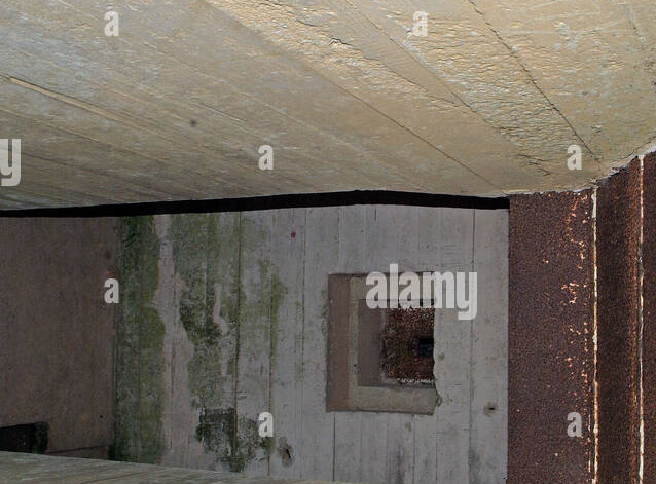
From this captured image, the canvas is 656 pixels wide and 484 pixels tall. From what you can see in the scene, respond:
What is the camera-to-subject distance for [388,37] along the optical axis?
6.73 feet

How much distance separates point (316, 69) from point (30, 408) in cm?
515

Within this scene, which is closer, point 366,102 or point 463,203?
point 366,102

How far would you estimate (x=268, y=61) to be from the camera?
2.29 metres

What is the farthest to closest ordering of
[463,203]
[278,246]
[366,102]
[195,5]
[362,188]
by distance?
1. [278,246]
2. [463,203]
3. [362,188]
4. [366,102]
5. [195,5]

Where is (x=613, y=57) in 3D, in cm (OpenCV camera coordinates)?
(83, -53, 203)

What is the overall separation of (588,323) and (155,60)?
244cm

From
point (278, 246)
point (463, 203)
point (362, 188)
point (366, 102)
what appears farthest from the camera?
point (278, 246)

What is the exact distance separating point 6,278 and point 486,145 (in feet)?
15.4

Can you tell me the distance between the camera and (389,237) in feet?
19.1

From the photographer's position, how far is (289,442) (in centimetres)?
611

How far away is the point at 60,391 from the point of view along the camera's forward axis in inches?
261

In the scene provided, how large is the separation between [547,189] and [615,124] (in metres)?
1.16

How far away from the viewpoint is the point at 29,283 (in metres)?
6.45

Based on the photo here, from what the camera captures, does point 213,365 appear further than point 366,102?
Yes

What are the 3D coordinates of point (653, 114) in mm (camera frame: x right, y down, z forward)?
(1184, -463, 2490)

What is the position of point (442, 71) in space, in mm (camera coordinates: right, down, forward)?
(367, -526, 2251)

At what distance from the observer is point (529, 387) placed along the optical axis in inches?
146

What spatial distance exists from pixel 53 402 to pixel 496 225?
4.25 metres

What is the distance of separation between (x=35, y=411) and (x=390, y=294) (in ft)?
10.8

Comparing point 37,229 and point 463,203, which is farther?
point 37,229

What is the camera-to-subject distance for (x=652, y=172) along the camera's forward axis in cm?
291

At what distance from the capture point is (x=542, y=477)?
3577mm
